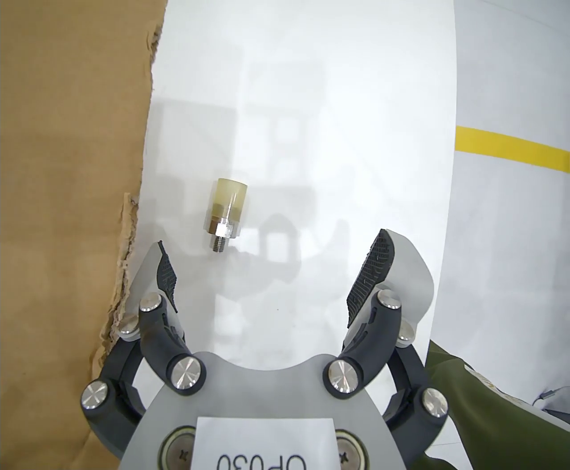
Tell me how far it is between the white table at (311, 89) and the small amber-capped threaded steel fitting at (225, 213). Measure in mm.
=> 136
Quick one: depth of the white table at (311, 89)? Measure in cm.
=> 18
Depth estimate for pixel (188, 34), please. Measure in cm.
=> 18
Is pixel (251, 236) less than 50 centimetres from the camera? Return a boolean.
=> True
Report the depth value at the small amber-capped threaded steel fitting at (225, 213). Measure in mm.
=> 176
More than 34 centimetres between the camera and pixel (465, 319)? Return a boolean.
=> True
